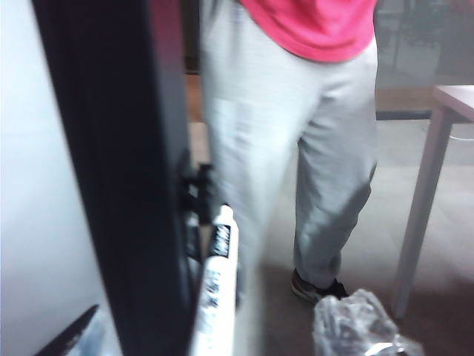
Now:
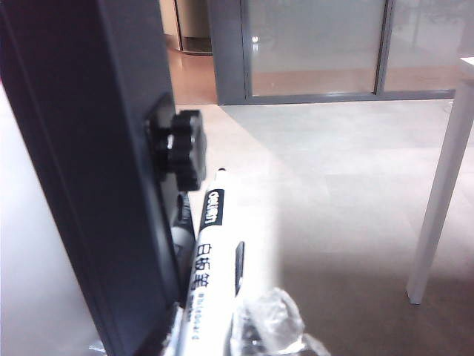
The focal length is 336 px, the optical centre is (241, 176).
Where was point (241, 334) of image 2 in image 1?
moved
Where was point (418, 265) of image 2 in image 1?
[400, 281]
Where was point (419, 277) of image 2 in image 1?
[401, 292]
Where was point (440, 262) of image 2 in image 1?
[421, 277]
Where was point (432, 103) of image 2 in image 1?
[413, 123]
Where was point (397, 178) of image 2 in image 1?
[379, 195]
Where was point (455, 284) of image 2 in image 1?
[436, 299]
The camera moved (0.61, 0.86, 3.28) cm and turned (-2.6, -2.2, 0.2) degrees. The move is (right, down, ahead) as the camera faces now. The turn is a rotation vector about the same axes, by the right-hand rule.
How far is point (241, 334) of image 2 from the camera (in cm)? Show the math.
Match in image 1: it moved, so can't triangulate
Depth ~ 8.3 cm
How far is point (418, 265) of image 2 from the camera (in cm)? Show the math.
Match in image 1: (400, 281)
Lens distortion: small
Without the rotation = (400, 281) rotated by (2.6, 2.2, -0.2) degrees = (414, 266)
Disparity in x = 414 - 418 = -4 px, too small to triangulate
Depth ~ 103.8 cm
